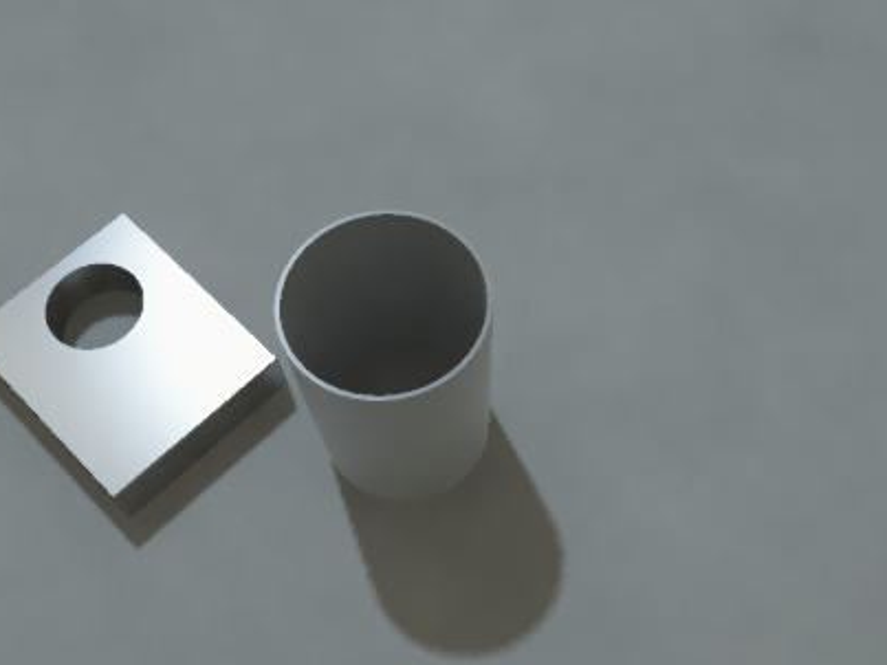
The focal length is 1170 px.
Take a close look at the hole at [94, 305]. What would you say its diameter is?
about 2.6 cm

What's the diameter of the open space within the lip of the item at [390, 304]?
about 4.4 cm

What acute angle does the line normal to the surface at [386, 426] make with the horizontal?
about 1°

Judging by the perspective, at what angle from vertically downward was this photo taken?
about 28°

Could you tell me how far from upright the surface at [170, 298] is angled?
about 90°

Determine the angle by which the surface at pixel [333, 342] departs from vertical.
about 2°

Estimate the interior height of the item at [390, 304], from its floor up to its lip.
about 5.7 cm

